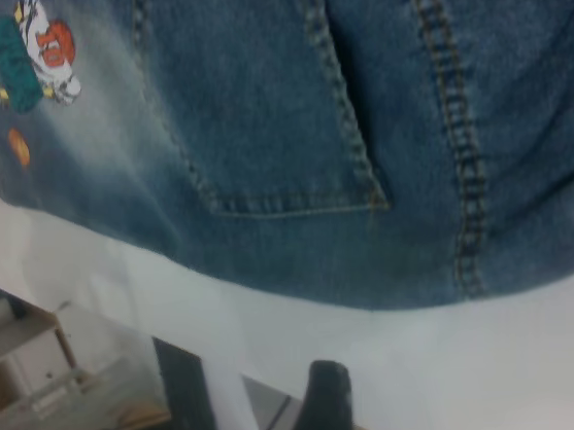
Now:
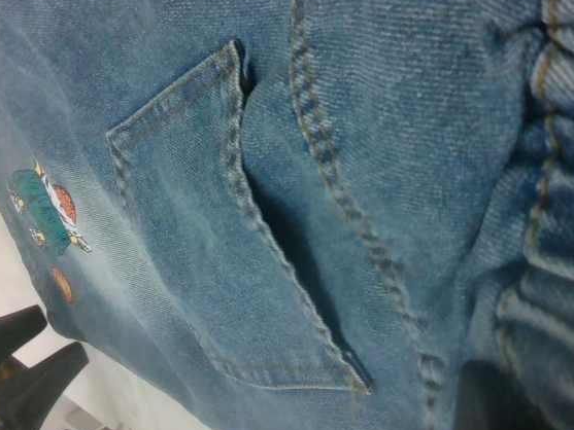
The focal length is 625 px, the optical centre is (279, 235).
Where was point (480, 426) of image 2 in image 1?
on the gripper
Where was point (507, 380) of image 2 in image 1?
on the gripper
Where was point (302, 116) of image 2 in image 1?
out of view
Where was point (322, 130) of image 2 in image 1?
out of view
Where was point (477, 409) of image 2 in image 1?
on the gripper
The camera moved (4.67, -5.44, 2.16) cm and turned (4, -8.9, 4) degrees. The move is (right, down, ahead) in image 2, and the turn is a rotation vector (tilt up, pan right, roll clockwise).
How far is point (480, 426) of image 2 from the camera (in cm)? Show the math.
In image 1: it moves with the camera, so can't triangulate
Depth by eye ≈ 10.5 cm
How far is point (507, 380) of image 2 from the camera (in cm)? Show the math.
In image 1: it moves with the camera, so can't triangulate
Depth by eye ≈ 11.8 cm
